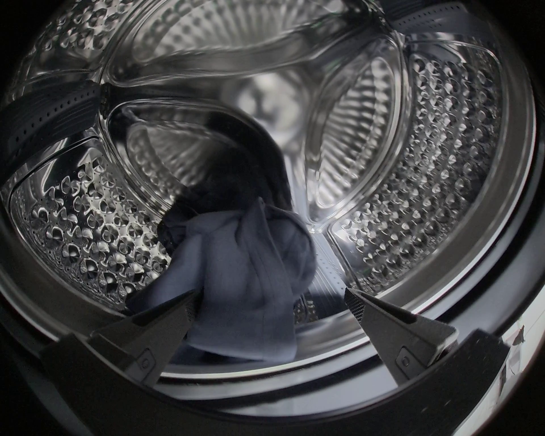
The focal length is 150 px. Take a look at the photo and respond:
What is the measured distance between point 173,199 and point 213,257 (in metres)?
0.201

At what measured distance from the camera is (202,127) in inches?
6.38

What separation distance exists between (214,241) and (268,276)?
49mm

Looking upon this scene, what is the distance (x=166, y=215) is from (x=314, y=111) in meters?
0.286

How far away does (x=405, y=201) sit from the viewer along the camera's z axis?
7.78 inches

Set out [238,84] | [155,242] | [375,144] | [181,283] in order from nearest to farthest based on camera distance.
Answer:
[181,283] → [238,84] → [155,242] → [375,144]

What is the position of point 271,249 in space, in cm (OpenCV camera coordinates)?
(-0.1, 2.5, 11.3)

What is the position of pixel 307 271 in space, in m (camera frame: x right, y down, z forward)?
(0.032, 0.049, 0.127)

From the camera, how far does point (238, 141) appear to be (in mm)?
174

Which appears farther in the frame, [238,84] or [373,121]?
[373,121]

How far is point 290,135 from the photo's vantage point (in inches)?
7.19

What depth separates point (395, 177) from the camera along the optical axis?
0.722 feet

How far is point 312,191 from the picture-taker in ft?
0.843

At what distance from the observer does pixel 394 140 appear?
21.2 centimetres

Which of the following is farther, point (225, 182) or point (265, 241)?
point (225, 182)

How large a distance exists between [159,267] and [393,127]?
470 millimetres

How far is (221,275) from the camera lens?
0.317ft

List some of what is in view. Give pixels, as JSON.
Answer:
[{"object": "shiny drum", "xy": [442, 171]}]
